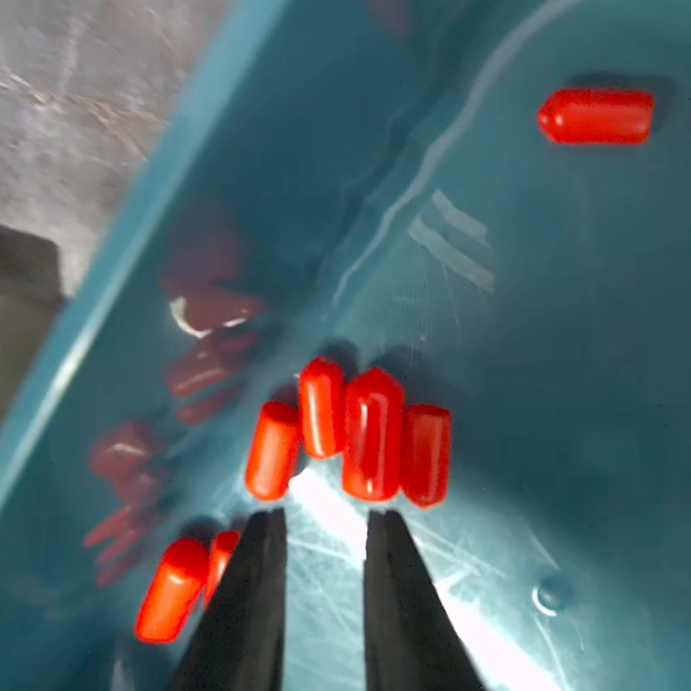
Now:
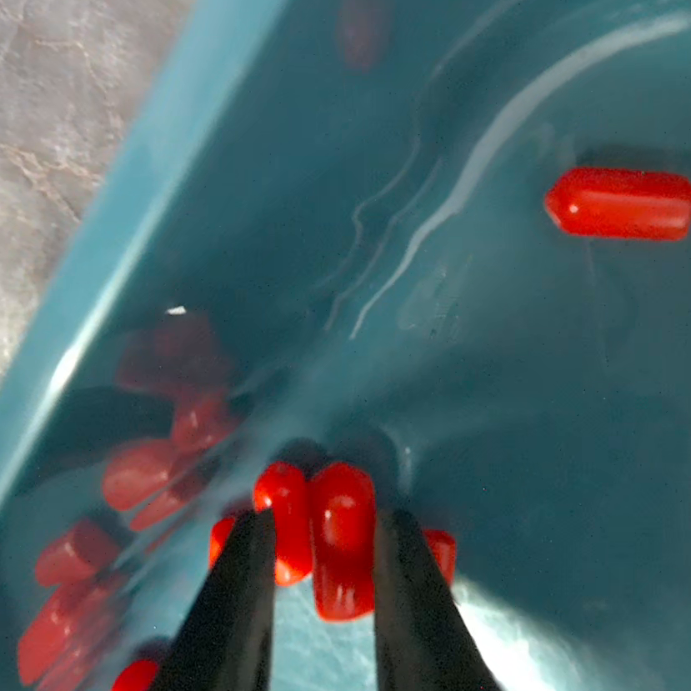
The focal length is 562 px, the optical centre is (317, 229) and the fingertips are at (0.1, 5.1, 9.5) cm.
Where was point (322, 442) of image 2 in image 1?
[350, 335]
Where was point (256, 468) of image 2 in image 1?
[293, 357]
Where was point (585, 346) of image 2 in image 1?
[571, 240]
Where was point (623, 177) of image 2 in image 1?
[598, 94]
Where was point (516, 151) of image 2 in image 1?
[511, 79]
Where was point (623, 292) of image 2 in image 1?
[597, 187]
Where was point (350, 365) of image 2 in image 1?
[375, 267]
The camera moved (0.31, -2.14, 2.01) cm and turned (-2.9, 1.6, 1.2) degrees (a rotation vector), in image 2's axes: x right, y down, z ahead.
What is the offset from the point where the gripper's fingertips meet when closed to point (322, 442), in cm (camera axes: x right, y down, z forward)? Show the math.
In image 1: (350, 335)
Lens distortion: small
Without the rotation = (350, 335) rotated by (2.9, -1.6, -1.2) degrees = (336, 305)
Disparity in y = 305 - 442 = -137 px
Pixels from centre = 305 - 229 = 76 px
Depth = (focal length · move down - pixels from centre · move ahead) / disparity = (562 · (-2.14) - 76 · 2.01) / (-137) = (-1202.68 - 152.76) / (-137) = -1355.44 / (-137) = 9.9 cm
Right of the camera ≈ 0.1 cm
Down from the camera ≈ 3.5 cm
Offset = (right, down, depth) - fingertips = (0.1, 3.5, 9.9) - (0.1, 5.1, 9.5) = (0.0, -1.6, 0.4) cm
Would closing now pinch that exact spot? maybe
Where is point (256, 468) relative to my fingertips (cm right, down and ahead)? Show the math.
In image 1: (293, 357)
Lens distortion: small
Without the rotation = (293, 357) rotated by (2.9, -1.6, -1.2) degrees = (280, 328)
Disparity in y = 328 - 468 = -140 px
Pixels from centre = 328 - 229 = 99 px
Depth = (focal length · move down - pixels from centre · move ahead) / disparity = (562 · (-2.14) - 99 · 2.01) / (-140) = (-1202.68 - 198.99) / (-140) = -1401.67 / (-140) = 10.0 cm
Right of the camera ≈ -1.1 cm
Down from the camera ≈ 4.0 cm
Offset = (right, down, depth) - fingertips = (-1.1, 4.0, 10.0) - (0.1, 5.1, 9.5) = (-1.2, -1.1, 0.5) cm
Would closing now pinch that exact spot? maybe
